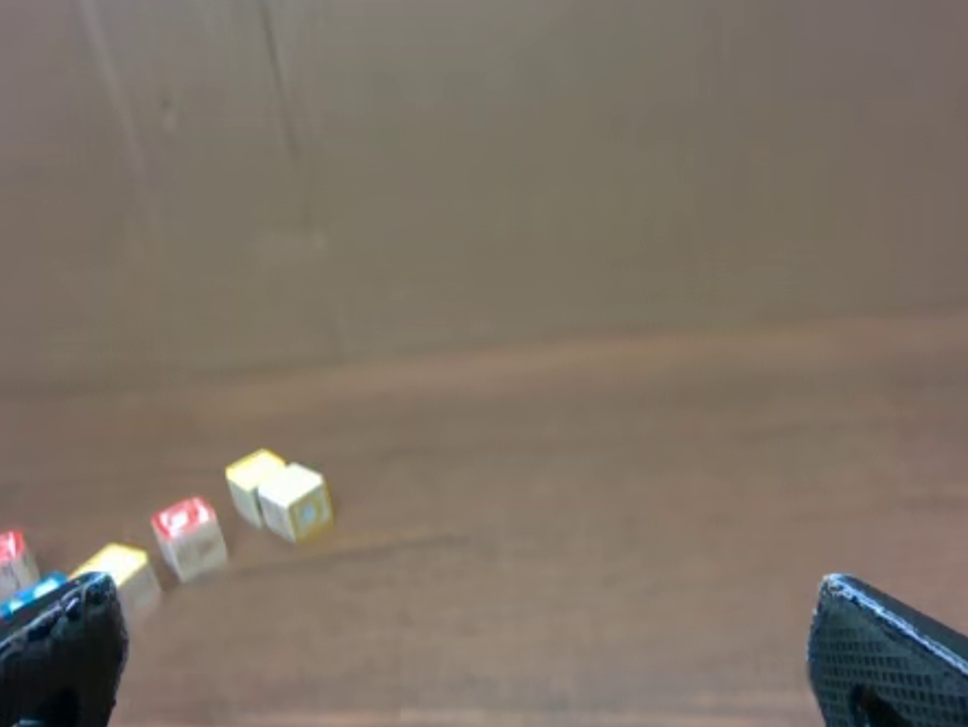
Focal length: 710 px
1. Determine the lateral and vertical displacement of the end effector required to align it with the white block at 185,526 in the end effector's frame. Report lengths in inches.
left: 6.3 inches and down: 7.3 inches
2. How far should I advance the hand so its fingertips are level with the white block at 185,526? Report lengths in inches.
about 9.9 inches
